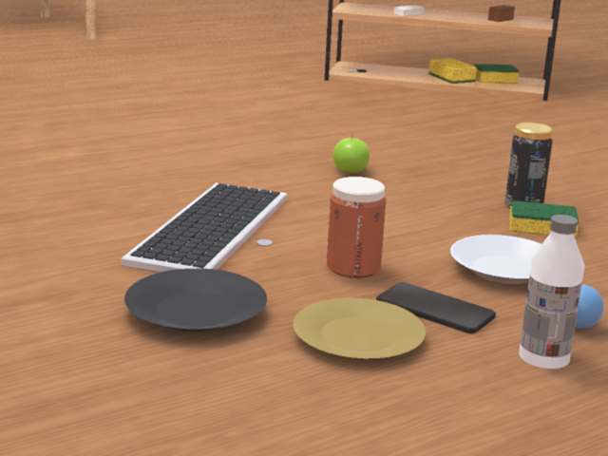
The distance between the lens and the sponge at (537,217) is 1.62 m.
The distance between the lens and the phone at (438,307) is 1.34 m.
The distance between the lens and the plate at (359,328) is 1.28 m.
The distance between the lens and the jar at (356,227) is 1.40 m.
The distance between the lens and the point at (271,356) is 1.21 m.
